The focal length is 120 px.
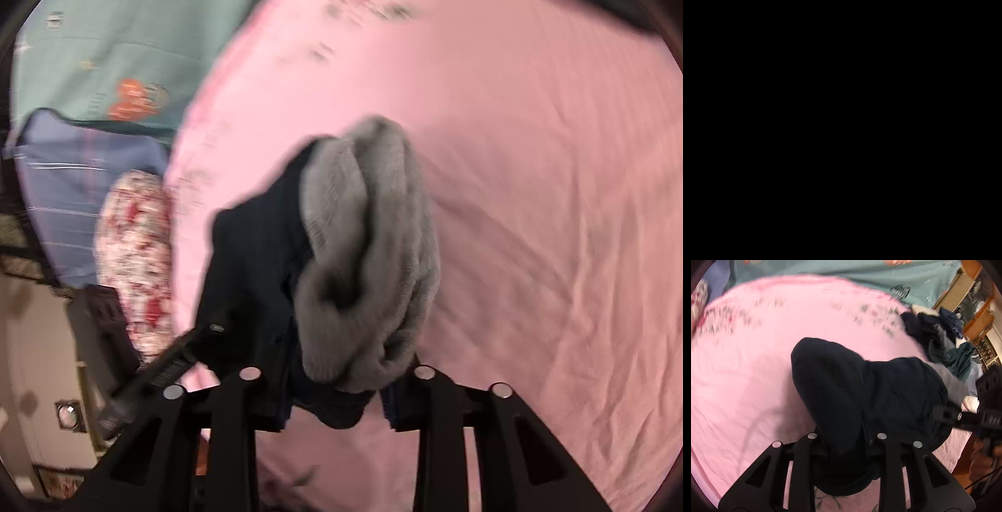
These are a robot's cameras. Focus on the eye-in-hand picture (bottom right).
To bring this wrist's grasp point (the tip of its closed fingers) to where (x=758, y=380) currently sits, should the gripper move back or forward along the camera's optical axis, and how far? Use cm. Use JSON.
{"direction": "forward", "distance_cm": 3.0}

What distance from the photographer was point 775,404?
0.157 meters

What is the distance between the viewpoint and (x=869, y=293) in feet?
1.344

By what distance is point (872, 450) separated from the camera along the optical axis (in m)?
0.071

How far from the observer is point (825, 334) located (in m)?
0.246

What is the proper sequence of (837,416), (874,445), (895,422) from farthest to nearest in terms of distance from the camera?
1. (895,422)
2. (837,416)
3. (874,445)

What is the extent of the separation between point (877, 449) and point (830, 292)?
449 millimetres

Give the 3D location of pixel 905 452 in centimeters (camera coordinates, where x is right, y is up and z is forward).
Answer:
(4.2, -4.9, 6.7)

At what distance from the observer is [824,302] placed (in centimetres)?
29.7

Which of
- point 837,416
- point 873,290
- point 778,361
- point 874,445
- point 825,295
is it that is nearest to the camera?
point 874,445

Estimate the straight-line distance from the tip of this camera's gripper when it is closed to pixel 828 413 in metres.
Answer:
0.038

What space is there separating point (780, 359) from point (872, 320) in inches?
11.54

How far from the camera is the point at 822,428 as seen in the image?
0.304 ft

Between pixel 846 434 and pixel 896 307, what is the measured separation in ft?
2.018

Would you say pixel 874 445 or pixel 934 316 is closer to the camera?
pixel 874 445

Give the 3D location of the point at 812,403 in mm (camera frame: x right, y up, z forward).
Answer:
(-29, -18, 100)

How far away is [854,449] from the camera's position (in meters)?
0.088

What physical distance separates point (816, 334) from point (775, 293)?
0.247 meters

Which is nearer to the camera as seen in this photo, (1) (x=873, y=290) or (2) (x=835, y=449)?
(2) (x=835, y=449)

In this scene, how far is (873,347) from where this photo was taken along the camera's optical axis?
0.922 ft

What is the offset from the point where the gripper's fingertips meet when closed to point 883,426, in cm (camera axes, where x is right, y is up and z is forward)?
(4.5, -1.7, 0.3)

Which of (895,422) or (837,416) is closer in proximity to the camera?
(837,416)

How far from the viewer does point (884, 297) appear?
1.494 ft

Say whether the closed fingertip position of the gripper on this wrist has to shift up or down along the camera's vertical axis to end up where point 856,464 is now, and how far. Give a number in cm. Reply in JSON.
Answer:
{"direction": "down", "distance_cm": 3.4}

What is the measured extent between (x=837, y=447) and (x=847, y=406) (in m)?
0.037

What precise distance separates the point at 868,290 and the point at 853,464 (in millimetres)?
594

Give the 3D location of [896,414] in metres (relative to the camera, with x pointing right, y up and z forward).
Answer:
(0.064, -0.039, 0.139)
